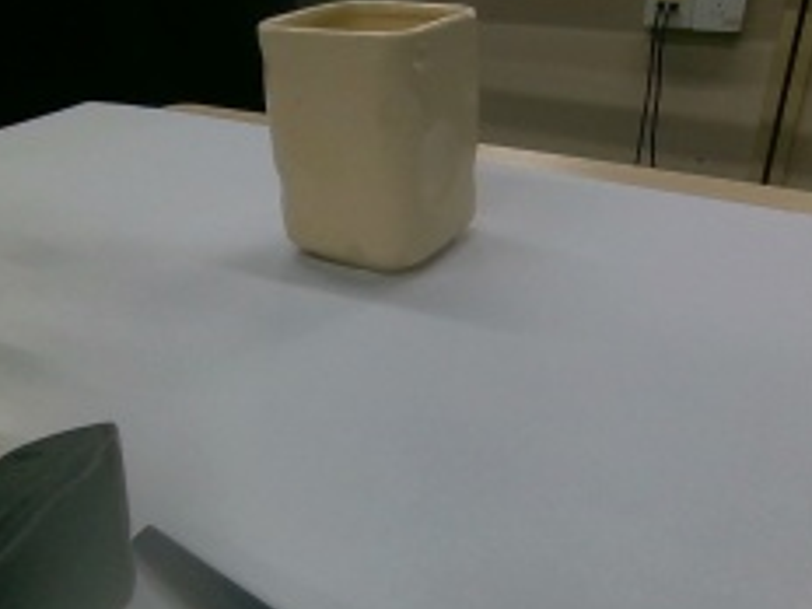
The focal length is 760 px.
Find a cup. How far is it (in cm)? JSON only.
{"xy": [369, 57], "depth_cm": 30.7}
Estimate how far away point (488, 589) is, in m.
0.20
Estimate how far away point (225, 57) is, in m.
1.34
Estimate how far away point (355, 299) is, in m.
0.35
